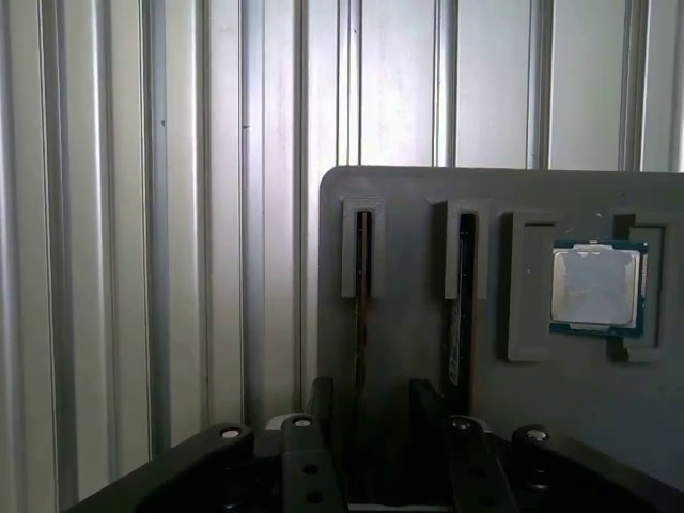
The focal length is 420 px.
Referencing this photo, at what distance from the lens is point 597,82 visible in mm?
172

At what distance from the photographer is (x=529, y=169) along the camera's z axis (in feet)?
0.568

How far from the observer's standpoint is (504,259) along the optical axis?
166 mm

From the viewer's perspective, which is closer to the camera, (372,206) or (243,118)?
(372,206)

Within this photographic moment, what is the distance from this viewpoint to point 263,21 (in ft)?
0.555

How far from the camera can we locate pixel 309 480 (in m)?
0.084

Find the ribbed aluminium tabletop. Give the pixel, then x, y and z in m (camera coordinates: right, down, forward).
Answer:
[161, 214], at (-0.075, -0.020, 0.174)

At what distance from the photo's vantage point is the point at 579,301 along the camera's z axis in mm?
163

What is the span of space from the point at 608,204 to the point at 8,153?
0.243 meters

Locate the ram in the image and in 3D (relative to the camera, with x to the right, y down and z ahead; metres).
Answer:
(363, 320), at (0.008, 0.023, 0.165)

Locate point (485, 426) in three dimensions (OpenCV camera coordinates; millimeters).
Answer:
(39, 46, 116)

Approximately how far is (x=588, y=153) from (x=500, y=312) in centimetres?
7.6

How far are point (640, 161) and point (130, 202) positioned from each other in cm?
21.2

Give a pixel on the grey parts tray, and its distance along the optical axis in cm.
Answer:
[428,198], 16.5 cm

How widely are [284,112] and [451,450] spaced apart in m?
0.137

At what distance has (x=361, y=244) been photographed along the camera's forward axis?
6.05 inches

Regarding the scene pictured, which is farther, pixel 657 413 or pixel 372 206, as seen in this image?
pixel 657 413

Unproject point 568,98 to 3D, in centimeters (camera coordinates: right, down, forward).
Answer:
(9.3, -6.7, 17.3)

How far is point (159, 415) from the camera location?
17.9 cm
